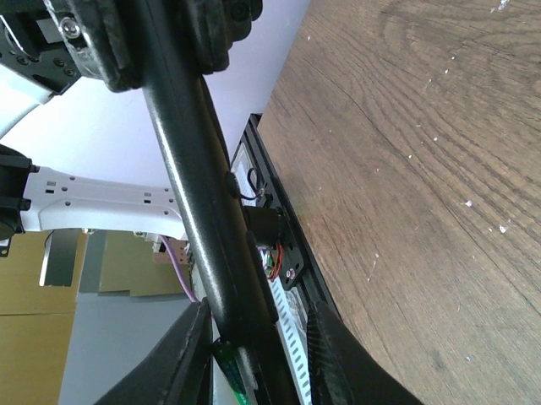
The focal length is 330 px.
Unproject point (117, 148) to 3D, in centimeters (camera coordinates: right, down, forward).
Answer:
(-32.9, -11.6, 71.1)

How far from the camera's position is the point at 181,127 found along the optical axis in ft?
0.26

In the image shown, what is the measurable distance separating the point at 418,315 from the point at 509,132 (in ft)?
0.55

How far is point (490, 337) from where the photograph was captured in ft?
0.78

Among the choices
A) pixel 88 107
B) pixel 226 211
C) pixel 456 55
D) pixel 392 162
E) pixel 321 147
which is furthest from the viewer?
pixel 88 107

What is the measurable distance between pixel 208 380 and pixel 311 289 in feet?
1.21

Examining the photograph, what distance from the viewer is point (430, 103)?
30.8 cm

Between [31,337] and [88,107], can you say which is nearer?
[88,107]

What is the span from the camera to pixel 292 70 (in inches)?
22.65

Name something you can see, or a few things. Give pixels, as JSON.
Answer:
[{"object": "green battery", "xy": [226, 369]}]

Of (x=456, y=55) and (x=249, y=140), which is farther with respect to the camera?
(x=249, y=140)

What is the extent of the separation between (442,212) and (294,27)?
19.58 inches

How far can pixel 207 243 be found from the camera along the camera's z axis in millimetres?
82

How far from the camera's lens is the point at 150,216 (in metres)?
0.41

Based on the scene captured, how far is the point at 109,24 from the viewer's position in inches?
2.88

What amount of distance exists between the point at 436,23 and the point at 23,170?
0.46m

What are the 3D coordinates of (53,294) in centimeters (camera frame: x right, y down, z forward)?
(-219.7, 93.7, 333.2)

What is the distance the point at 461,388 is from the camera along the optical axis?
9.92 inches
